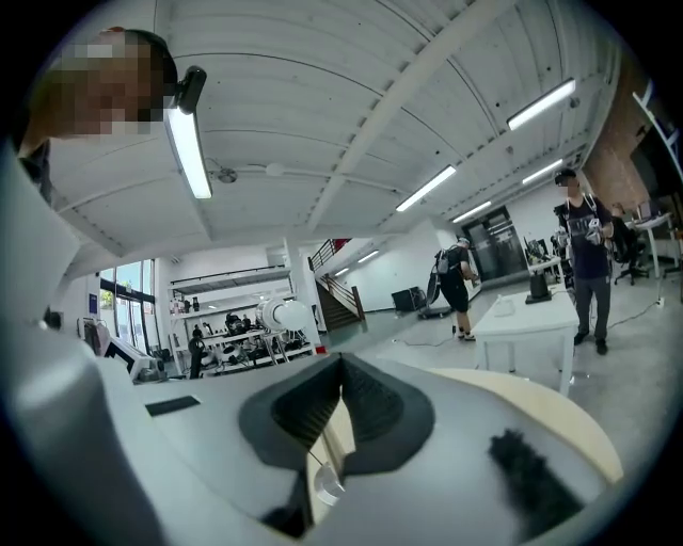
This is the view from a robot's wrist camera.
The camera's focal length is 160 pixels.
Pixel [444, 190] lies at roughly 3.16m from the camera.
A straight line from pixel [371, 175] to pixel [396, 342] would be 3.23m long.
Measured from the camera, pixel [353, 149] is 1.67m away.
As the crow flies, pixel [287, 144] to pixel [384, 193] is 2.05m.
